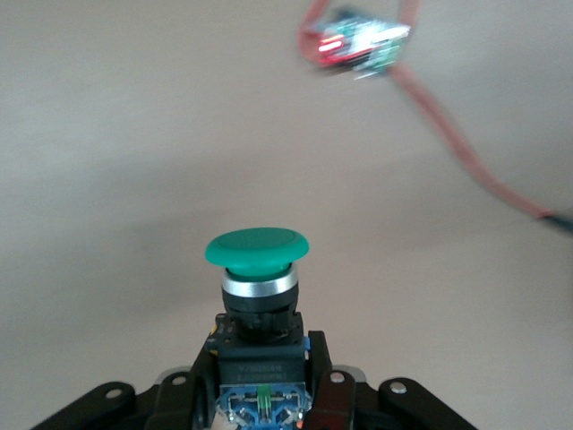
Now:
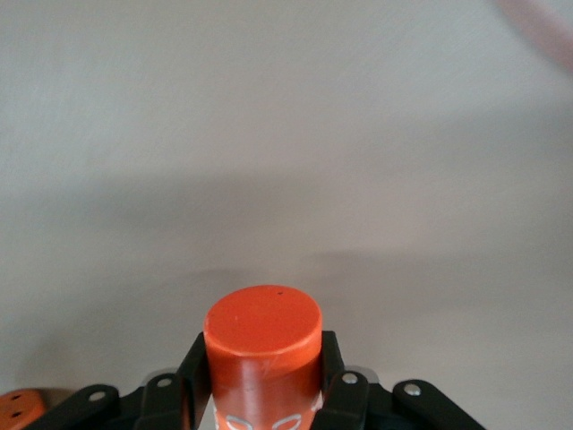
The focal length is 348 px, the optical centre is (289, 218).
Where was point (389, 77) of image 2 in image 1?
[409, 212]
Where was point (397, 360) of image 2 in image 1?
[421, 375]
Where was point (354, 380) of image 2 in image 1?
on the gripper
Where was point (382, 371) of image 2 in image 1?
hidden
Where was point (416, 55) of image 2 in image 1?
[425, 199]
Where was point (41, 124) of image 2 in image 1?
[191, 253]
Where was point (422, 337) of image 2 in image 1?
[436, 359]
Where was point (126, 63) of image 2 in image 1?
[246, 215]
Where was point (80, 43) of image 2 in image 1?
[218, 206]
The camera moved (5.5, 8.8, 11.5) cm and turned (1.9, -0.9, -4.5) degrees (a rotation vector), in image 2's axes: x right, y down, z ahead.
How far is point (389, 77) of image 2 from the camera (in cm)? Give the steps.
Match in image 1: (409, 212)
Lens distortion: small
Without the rotation = (409, 212) rotated by (-1.9, 0.9, 4.5) degrees = (415, 233)
Disparity in y = 233 − 77 = 156 px
Pixels from centre = 233 − 218 = 15 px
Depth = (focal length × move down − pixels from centre × move ahead) ÷ disparity = (348 × 8.8 − 15 × 11.5) ÷ 156 = (3062.4 − 172.5) ÷ 156 = 2889.9 ÷ 156 = 18.5 cm
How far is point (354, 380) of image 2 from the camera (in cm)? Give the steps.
Match in image 1: it moves with the camera, so can't triangulate
Depth ≈ 11.4 cm
